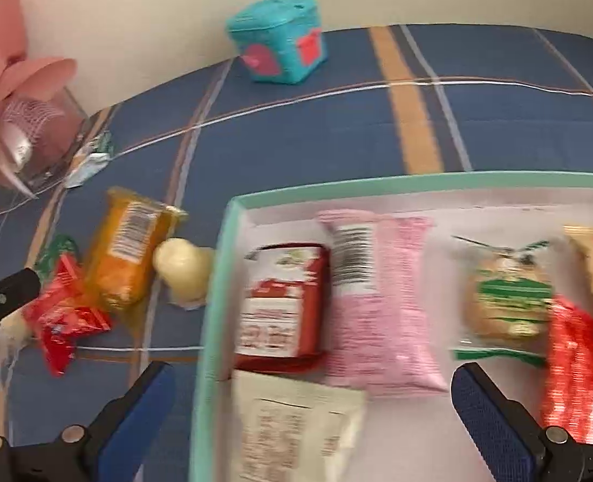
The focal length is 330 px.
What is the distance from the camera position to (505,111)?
23.5cm

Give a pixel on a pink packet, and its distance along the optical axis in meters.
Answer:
(381, 296), 0.145 meters

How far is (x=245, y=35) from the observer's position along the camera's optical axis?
290 millimetres

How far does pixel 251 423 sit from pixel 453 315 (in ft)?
0.398

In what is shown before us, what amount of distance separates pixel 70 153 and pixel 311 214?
16.79 inches

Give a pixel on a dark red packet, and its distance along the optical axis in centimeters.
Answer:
(284,307), 16.9 centimeters

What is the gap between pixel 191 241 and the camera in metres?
0.247

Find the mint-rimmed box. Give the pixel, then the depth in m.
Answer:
(219, 318), 0.180 m

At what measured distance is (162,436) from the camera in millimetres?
173

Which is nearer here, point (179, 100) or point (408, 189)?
point (408, 189)

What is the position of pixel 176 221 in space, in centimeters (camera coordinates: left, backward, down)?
(9.8, -25.9, -1.7)

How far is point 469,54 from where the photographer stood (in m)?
0.293

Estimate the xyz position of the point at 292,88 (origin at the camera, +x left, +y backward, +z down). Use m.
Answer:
(0.006, -0.321, -0.159)

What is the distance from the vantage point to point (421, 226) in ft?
0.552

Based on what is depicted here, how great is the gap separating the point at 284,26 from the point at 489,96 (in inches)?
7.95

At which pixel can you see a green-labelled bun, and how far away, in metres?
(508, 301), 0.139 metres

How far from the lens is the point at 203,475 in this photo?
13.5cm

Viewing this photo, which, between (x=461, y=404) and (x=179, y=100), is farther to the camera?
(x=179, y=100)

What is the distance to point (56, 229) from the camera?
32.2 centimetres

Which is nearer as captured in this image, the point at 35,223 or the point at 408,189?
the point at 408,189

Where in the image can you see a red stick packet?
(570, 372)

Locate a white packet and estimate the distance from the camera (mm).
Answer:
(292, 453), 133 mm

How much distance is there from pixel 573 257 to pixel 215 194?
0.883 ft
